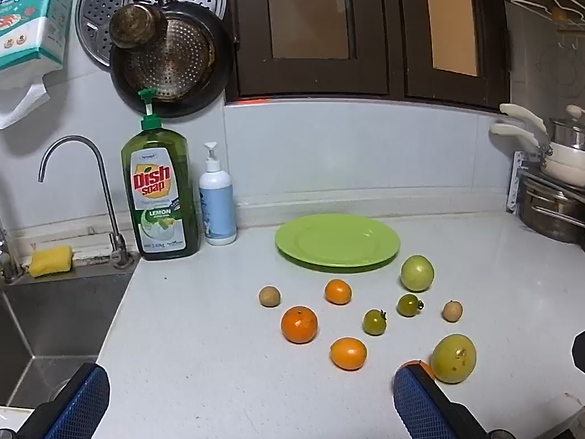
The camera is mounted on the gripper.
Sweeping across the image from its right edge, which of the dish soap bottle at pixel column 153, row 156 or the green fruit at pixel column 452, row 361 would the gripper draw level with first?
the green fruit
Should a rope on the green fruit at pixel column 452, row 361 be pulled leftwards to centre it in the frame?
yes
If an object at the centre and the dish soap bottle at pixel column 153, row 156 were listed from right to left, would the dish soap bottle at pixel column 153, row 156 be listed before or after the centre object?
after
